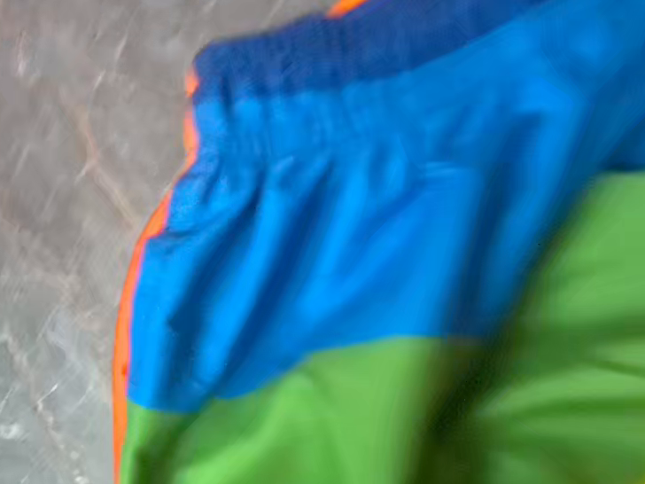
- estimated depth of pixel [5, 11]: 25 cm
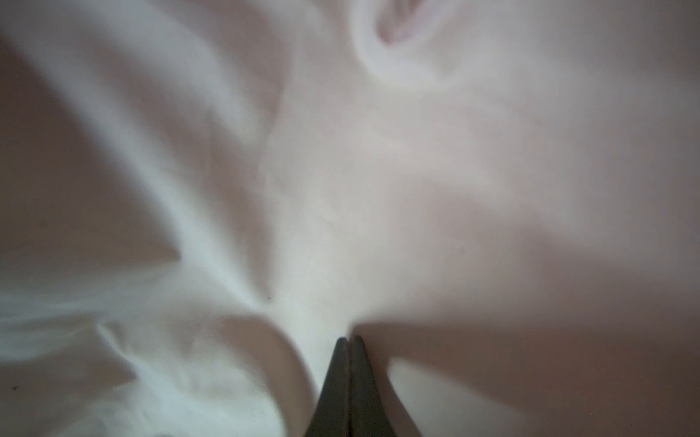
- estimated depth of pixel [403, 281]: 9 cm
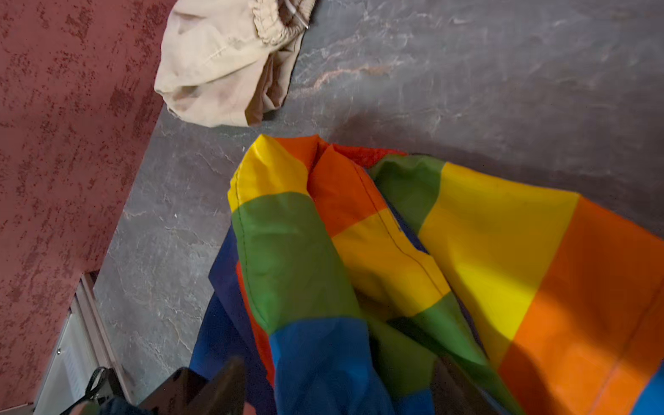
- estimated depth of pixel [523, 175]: 17 cm
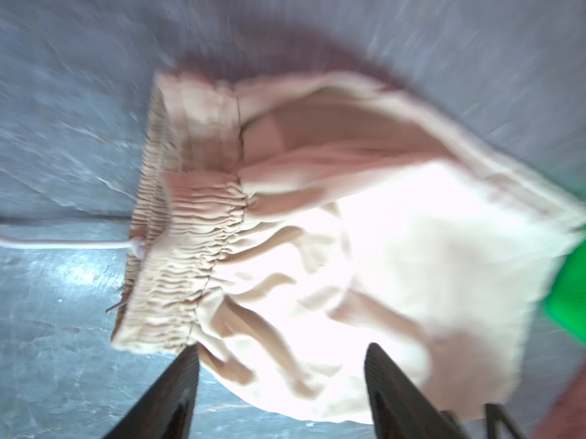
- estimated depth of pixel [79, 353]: 17 cm
